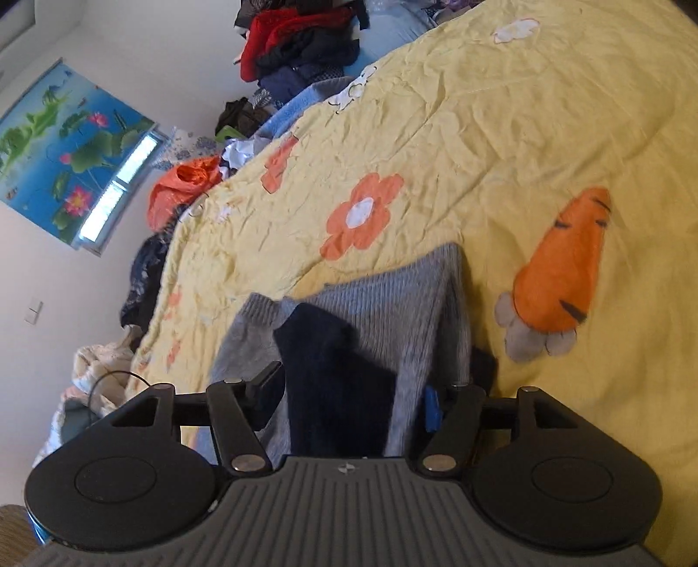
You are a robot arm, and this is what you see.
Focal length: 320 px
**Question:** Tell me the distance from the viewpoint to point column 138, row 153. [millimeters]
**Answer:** 2039

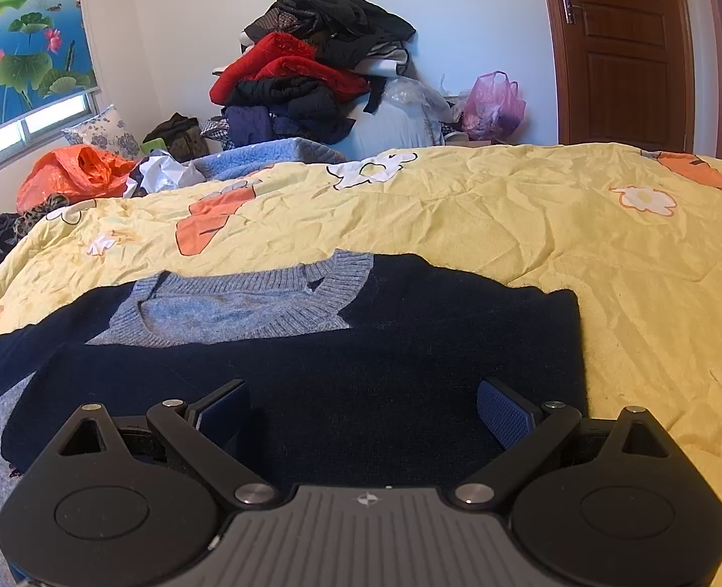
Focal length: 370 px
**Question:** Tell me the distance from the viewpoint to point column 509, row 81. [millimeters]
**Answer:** 1457

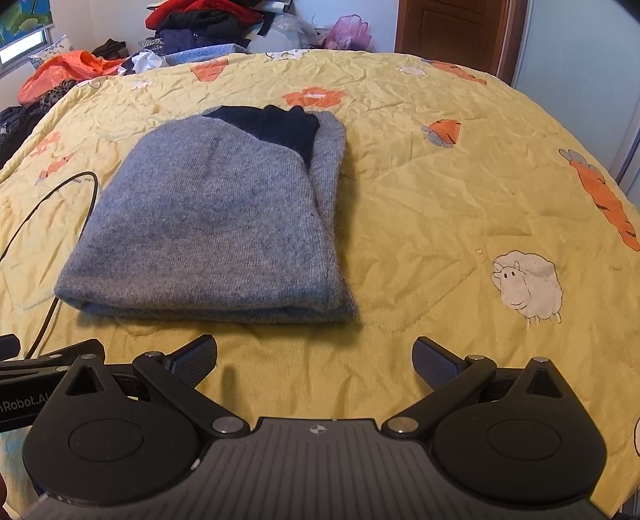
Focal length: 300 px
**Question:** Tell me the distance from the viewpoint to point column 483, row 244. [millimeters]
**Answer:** 210

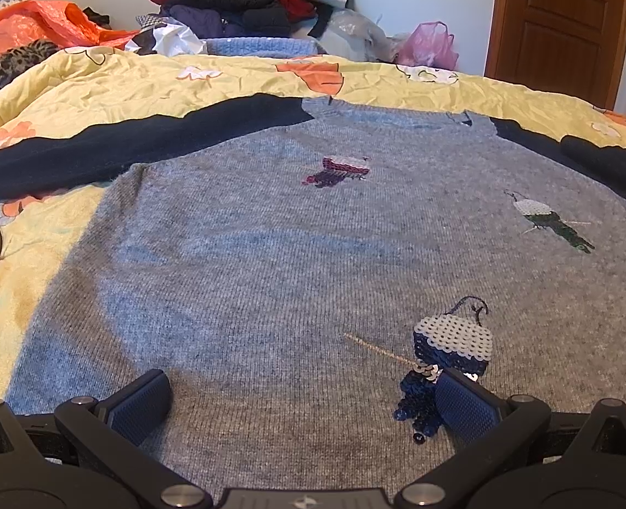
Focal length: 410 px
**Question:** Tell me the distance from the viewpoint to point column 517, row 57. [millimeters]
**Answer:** 1956

